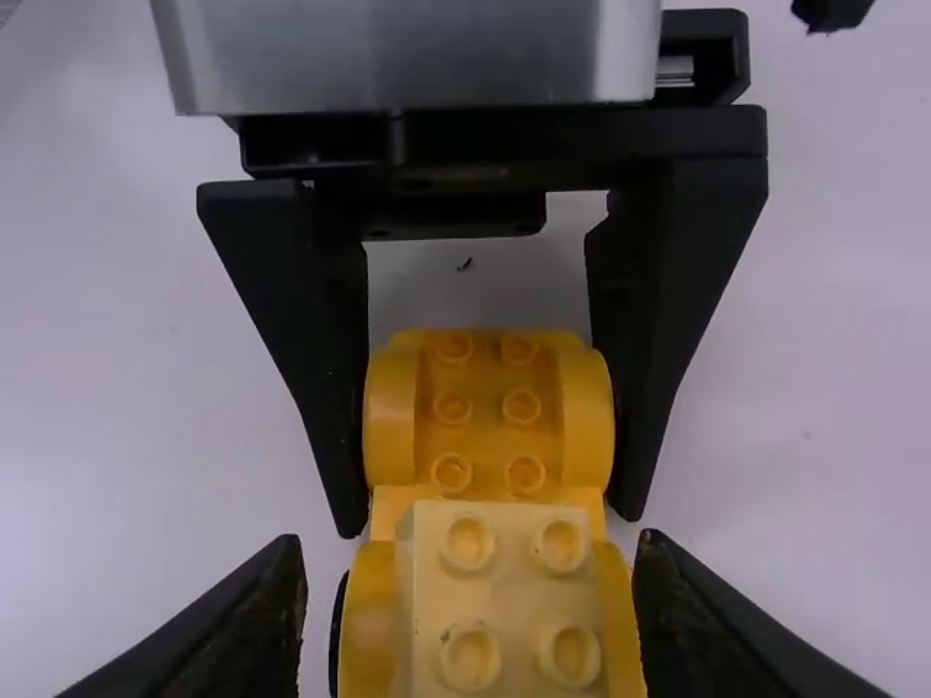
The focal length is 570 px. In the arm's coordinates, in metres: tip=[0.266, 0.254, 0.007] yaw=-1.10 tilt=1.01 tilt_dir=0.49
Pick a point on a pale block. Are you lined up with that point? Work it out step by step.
Pale block: at (504, 595)
Going straight down, the gripper lands at: (471, 564)
Gap right in the picture ≈ 0.005 m
Gap up in the picture ≈ -0.006 m
Picture right, in the arm's axes = (cos(yaw), sin(yaw)) = (cos(-1.10), sin(-1.10)) = (0.454, -0.891)
Picture up, in the arm's axes = (-sin(yaw), cos(yaw)) = (0.891, 0.454)
Move = gap right × picture right + gap up × picture up = 0.005 × (0.454, -0.891) + (-0.006) × (0.891, 0.454) = (-0.003, -0.007) m
New position = tip + move = (0.266, 0.254) + (-0.003, -0.007) = (0.263, 0.247) m
Distance to move = √((-0.003)² + (-0.007)²) = 0.008 m
Lined up (within 0.02 m)? 0.008 < 0.02, so yes
